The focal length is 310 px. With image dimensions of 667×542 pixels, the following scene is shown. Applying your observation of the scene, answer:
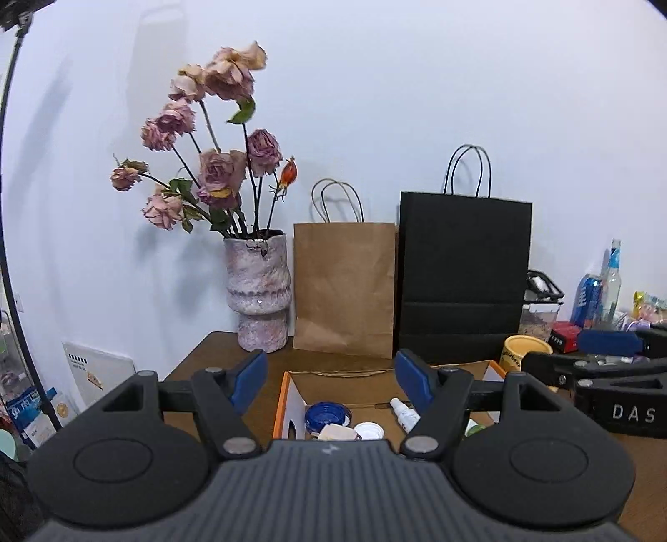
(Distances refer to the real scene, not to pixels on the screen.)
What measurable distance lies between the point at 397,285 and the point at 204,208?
0.402 metres

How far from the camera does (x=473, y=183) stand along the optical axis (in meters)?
0.586

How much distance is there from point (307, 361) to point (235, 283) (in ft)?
0.674

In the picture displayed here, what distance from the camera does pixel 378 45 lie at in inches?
20.60

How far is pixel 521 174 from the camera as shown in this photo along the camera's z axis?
1.853 ft

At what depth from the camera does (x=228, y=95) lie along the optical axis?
1.053 feet

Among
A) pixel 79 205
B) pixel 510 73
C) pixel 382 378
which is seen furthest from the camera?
pixel 79 205

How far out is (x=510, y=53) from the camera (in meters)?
0.484

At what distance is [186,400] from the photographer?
88mm

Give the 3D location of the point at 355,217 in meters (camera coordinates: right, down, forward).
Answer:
(0.048, -0.125, 0.633)

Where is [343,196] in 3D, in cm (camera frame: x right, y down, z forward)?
(2.2, -16.7, 62.3)

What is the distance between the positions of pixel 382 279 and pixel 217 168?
353 millimetres

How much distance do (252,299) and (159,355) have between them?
462 millimetres

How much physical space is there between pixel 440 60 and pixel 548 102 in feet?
0.913

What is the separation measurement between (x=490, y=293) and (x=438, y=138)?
328mm

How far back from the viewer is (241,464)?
0.173 ft

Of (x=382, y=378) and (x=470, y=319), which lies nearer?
(x=382, y=378)

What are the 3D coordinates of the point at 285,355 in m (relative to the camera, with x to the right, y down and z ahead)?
(-0.096, 0.156, 0.614)

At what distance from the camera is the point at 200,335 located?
2.474ft

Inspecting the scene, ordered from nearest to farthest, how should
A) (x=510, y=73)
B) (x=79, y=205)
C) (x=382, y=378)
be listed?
1. (x=382, y=378)
2. (x=510, y=73)
3. (x=79, y=205)

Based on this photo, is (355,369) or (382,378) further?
(355,369)

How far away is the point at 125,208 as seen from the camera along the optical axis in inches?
26.84

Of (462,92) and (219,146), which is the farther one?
(219,146)
